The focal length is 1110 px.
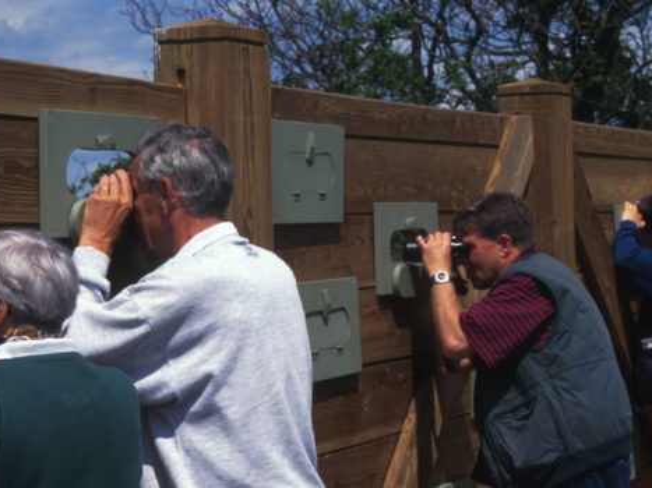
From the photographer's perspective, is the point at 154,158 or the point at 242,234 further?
the point at 242,234

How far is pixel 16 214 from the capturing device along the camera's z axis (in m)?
2.56

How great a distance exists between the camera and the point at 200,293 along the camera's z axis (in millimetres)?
2299

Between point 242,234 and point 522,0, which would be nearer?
point 242,234

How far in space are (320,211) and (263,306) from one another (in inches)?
43.7

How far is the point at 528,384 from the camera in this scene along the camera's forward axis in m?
3.54

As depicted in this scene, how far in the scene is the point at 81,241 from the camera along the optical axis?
2.56 m

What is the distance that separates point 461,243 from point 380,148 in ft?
1.44

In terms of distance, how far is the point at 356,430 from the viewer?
3.67m

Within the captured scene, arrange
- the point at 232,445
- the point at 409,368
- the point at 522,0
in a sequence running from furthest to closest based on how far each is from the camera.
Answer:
the point at 522,0
the point at 409,368
the point at 232,445

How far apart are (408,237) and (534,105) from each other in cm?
115

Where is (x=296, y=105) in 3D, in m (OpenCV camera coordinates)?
(-0.09, -0.43, 3.42)

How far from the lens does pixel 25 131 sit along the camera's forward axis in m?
2.58

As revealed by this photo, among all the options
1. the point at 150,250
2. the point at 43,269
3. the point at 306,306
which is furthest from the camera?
the point at 306,306

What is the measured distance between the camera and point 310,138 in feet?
11.2

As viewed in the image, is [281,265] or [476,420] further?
[476,420]

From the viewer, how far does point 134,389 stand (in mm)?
2120

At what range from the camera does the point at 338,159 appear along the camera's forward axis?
3.57 metres

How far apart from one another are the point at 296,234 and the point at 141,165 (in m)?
0.99

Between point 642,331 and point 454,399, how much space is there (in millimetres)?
1657

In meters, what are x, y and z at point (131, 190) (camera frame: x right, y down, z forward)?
(-0.45, -0.13, 2.60)

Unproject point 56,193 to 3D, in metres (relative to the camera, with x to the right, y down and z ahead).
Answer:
(-0.64, -0.12, 2.64)

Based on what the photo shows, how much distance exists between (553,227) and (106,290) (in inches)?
109
